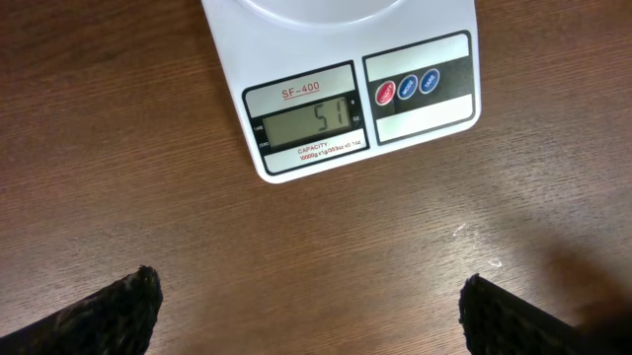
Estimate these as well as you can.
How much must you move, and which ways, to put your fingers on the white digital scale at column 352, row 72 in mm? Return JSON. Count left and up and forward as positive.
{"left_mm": -21, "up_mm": 45, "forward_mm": 128}
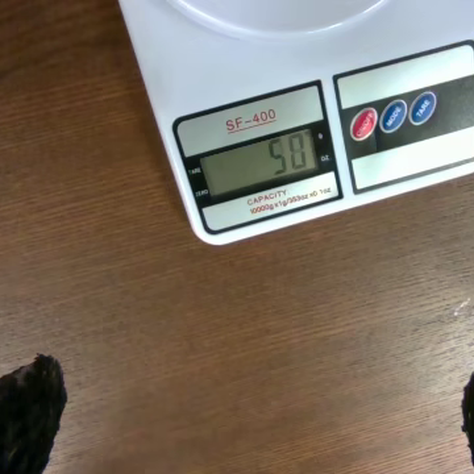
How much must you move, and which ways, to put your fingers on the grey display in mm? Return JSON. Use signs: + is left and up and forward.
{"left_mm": -3, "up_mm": 19, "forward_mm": 122}
